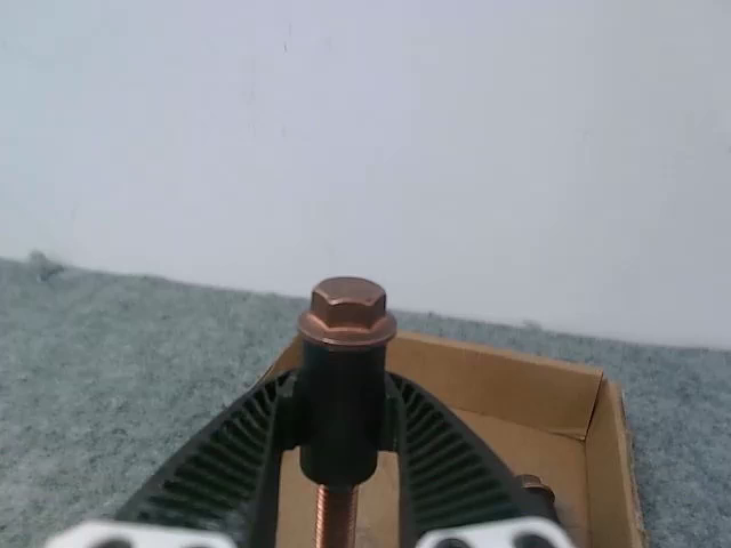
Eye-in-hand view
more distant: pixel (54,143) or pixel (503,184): pixel (54,143)
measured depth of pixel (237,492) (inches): 3
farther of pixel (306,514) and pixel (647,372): pixel (647,372)
